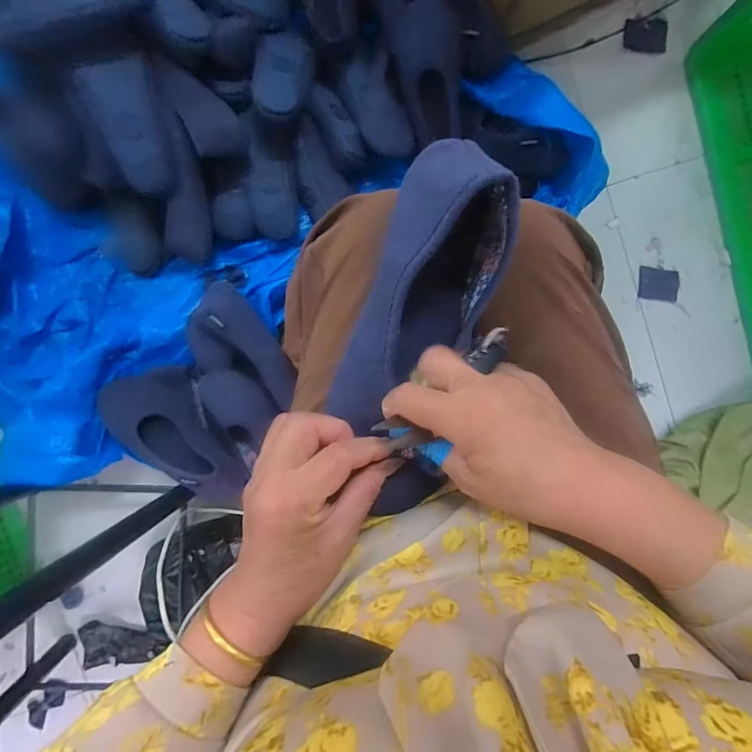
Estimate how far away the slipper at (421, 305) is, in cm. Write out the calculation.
Edges: (487, 155), (373, 513)
Physical span parallel to the image plane ≈ 25.3 cm
Apparent span = √((487 − 373)² + (513 − 155)²) = 376 px
Focal length ≈ 420 px
Depth = focal length × physical span ÷ apparent span = 420 × 25.3 ÷ 376 = 28.3 cm
